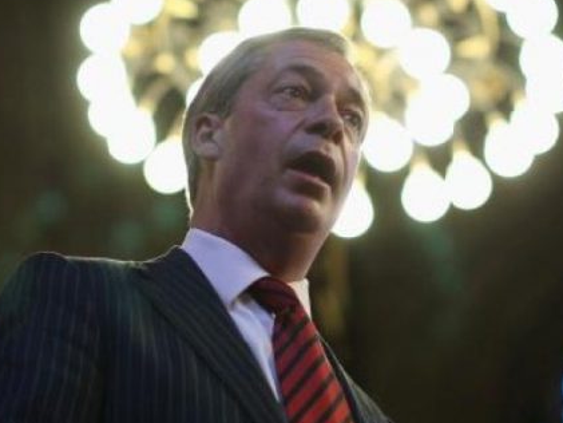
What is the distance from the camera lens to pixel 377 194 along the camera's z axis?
11251mm

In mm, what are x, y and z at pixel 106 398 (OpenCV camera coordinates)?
(-189, 201, 1716)

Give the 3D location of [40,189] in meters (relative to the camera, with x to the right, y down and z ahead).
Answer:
(-1.33, -0.12, 8.81)

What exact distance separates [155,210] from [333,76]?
268 inches

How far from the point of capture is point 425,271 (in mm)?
11184

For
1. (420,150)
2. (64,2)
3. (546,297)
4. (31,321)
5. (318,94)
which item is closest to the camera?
(31,321)

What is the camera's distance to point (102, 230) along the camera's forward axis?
28.7ft

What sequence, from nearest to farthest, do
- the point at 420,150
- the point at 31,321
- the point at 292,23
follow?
the point at 31,321 → the point at 292,23 → the point at 420,150

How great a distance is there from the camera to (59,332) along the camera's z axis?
5.62 ft

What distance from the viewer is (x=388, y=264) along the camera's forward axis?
1129 centimetres

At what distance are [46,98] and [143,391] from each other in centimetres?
743

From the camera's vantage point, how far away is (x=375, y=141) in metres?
6.34

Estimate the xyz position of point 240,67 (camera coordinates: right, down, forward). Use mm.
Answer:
(-55, -192, 2129)

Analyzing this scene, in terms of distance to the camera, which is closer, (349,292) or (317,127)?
(317,127)

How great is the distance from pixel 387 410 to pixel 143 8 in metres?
4.94

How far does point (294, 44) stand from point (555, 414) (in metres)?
8.88

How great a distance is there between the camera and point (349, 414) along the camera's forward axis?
6.23 ft

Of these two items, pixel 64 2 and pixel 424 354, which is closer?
pixel 64 2

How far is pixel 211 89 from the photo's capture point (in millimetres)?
2142

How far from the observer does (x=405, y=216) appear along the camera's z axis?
11.1 meters

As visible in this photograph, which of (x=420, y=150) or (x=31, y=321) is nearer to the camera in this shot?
(x=31, y=321)

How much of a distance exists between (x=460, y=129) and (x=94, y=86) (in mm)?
1676

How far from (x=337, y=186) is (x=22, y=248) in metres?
6.80
